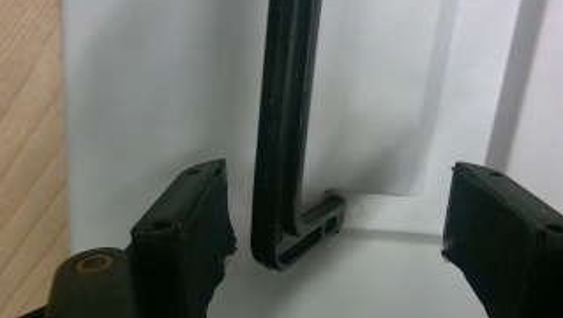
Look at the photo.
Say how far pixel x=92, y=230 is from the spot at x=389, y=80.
around 12.1 cm
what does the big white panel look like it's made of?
it looks like it's made of plastic.
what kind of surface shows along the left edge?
a light wood-grain surface
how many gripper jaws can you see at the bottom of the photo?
there are two gripper jaws.
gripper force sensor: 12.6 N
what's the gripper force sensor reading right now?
12.6 N
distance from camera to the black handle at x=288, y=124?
around 8.9 cm
